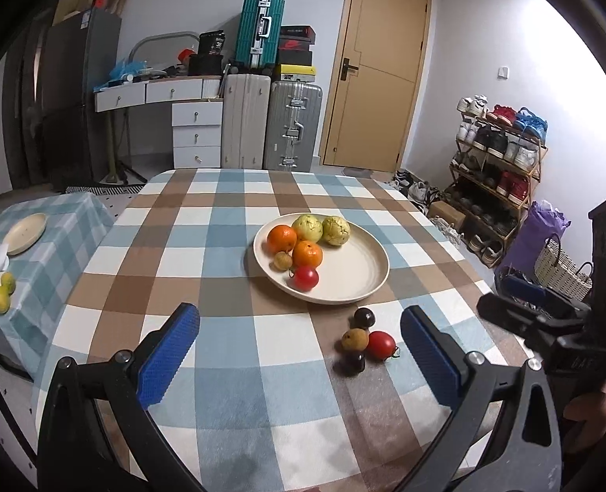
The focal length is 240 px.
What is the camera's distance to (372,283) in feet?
1.207

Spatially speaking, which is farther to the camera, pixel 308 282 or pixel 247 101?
pixel 247 101

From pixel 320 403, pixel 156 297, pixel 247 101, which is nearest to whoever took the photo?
pixel 320 403

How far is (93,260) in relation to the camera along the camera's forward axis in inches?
12.25

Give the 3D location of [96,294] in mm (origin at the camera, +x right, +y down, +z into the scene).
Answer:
(-317, 79, 265)

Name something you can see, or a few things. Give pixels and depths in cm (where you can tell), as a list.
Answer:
- checked tablecloth (211, 232): 42.9 cm
- basket (561, 264)
- cream plate (360, 279): 37.9 cm
- dark plum (364, 317): 29.7 cm
- red tomato (381, 344): 25.7 cm
- small plate (24, 232)

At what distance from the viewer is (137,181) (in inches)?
66.41

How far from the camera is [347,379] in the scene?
24.3 cm

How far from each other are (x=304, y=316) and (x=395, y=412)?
0.567 ft

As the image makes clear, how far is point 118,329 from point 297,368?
23.6cm

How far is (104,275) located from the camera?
29.5 cm

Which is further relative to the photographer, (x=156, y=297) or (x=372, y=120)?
(x=372, y=120)

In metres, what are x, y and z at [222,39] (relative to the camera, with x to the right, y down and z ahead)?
(-0.588, -1.513, 1.215)

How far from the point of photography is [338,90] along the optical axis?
2.216 metres

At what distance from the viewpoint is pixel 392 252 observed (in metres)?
0.467

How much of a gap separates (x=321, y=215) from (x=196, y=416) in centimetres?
40.3

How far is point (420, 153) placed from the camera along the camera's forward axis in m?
2.624

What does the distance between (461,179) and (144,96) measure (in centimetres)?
270.9
